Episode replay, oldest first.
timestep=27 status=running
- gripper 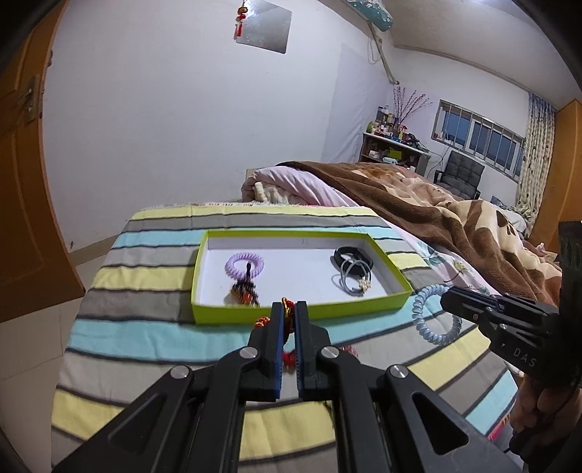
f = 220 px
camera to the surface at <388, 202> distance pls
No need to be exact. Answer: 73 cm.
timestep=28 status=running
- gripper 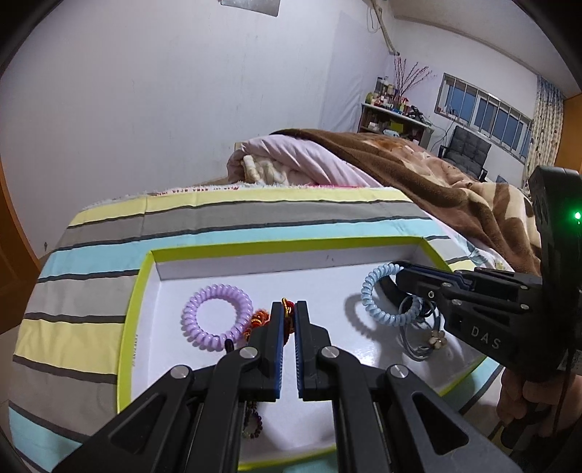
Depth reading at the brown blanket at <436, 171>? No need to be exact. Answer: 82 cm.
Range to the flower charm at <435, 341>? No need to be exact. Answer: 14 cm.
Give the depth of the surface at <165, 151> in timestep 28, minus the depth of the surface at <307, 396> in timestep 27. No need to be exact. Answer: 89 cm.
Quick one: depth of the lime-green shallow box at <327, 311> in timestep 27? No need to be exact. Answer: 25 cm.
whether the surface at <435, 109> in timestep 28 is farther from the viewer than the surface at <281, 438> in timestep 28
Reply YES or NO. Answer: YES.
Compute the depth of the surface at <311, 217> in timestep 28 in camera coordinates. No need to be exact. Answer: 28 cm.
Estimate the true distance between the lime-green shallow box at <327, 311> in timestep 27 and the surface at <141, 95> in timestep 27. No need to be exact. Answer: 127 cm.
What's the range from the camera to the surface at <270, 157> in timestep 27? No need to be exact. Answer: 156 cm.
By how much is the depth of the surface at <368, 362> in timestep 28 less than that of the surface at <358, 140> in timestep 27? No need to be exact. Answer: 203 cm.
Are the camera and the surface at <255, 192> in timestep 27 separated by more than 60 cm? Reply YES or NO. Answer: YES.
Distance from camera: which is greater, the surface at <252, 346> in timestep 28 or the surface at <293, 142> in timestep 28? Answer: The surface at <293, 142> in timestep 28.
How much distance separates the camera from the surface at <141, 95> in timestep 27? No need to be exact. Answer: 75 cm.
